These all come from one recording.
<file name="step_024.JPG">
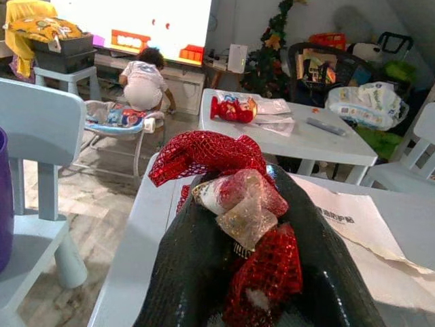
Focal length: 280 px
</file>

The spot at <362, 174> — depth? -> 1108 millimetres.
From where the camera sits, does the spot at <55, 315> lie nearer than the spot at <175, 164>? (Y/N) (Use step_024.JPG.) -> N.
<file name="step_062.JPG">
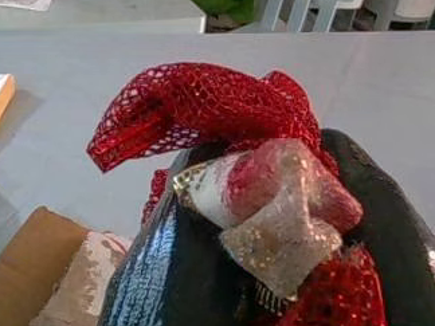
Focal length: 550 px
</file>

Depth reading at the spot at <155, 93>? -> 73 millimetres.
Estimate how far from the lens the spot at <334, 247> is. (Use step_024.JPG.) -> 60 millimetres.
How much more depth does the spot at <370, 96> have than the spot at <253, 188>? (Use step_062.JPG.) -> 392 millimetres.
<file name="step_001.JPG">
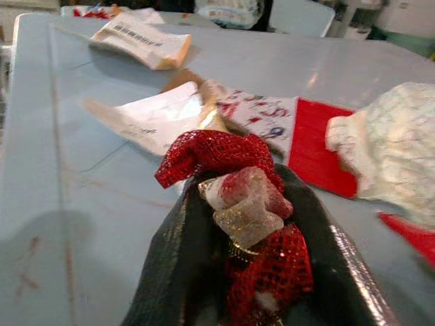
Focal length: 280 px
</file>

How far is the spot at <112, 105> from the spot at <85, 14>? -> 1004 millimetres.
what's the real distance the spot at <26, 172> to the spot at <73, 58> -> 167 millimetres.
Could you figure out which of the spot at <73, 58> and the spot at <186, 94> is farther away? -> The spot at <73, 58>.
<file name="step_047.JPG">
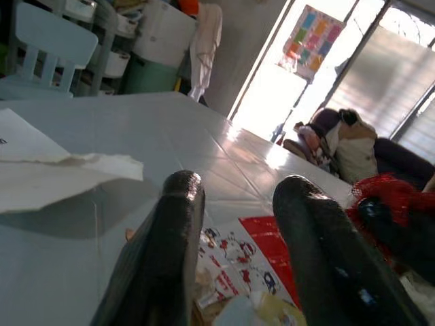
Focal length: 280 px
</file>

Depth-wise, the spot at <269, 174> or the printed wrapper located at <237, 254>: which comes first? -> The printed wrapper located at <237, 254>.
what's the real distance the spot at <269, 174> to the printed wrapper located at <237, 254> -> 286 millimetres.
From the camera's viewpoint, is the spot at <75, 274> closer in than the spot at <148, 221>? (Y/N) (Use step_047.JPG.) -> N.
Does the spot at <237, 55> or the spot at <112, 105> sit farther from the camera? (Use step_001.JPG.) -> The spot at <237, 55>.
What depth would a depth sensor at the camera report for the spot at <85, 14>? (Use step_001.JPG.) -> 1015 millimetres.
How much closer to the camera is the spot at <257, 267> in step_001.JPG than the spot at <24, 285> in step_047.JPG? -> 84 millimetres.
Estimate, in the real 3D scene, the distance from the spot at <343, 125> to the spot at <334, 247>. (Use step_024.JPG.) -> 1395 millimetres.
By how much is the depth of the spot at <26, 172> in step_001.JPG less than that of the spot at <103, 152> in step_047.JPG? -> 138 millimetres.
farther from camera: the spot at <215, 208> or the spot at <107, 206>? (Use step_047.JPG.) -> The spot at <215, 208>.
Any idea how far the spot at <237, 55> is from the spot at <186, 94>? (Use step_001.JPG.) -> 202 millimetres.
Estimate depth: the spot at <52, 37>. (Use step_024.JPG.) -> 1539 millimetres.
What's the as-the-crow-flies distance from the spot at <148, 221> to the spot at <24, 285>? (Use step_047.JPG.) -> 122 millimetres.
